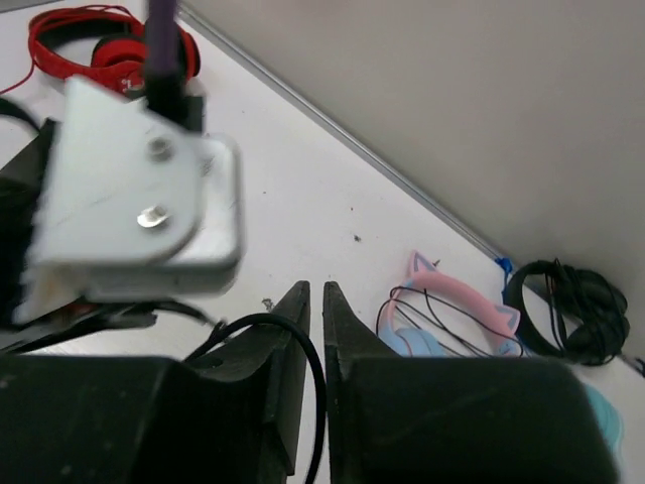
dist the spot at pixel [558, 301] to the spot at pixel [482, 101]?
Options: 161.5 cm | 73.8 cm | 33.8 cm
33.8 cm

Need the farther of the spot at pixel [450, 319] and the spot at pixel [301, 458] from the camera.
Options: the spot at pixel [301, 458] | the spot at pixel [450, 319]
the spot at pixel [450, 319]

20 cm: is the spot at pixel [41, 98] farther than that from the camera?
Options: No | Yes
Yes

Is the spot at pixel [558, 301] in front of the spot at pixel [39, 255], as seen from the camera?
Options: Yes | No
No

Find the distance between the spot at pixel [482, 101] and the camera.
Options: 106.2 cm | 28.2 cm | 54.8 cm | 14.6 cm
54.8 cm

What depth does the camera see the spot at pixel [19, 301] at?
Options: 12.0 cm | 64.5 cm | 36.8 cm | 21.0 cm
12.0 cm

